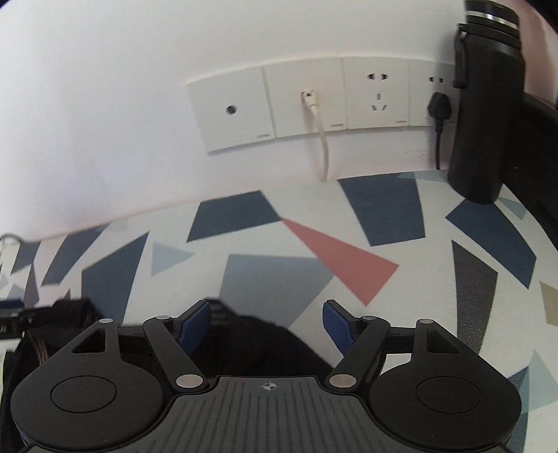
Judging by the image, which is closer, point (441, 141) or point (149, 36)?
point (149, 36)

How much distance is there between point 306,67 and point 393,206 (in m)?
0.178

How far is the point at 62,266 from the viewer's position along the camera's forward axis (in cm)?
29.8

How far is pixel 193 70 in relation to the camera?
0.226 metres

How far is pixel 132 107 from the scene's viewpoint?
24.6 cm

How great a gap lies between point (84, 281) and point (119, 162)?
0.159 m

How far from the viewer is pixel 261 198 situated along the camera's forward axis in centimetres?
31.3

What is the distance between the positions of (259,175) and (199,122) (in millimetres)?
99

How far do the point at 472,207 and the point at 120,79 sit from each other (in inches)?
17.16

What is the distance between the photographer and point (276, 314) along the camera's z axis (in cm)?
20.0

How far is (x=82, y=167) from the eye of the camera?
28.7cm

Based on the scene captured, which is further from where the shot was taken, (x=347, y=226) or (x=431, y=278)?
(x=347, y=226)

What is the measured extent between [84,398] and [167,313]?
184mm

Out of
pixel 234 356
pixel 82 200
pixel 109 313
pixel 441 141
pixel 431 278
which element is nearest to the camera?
pixel 234 356

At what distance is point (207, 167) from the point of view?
0.307m

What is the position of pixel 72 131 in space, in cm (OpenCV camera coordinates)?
(-25.5, -14.6, 25.1)

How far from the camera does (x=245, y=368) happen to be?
0.160 metres

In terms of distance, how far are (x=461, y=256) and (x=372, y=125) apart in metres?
0.179

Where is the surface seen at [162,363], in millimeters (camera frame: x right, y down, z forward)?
(-29, 34, 63)

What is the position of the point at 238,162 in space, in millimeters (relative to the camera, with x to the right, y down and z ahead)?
(-33, -96, 305)

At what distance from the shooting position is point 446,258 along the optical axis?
200 mm

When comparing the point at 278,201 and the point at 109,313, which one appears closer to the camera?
the point at 109,313

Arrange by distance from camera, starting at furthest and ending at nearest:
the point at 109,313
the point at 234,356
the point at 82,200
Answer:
the point at 82,200
the point at 109,313
the point at 234,356
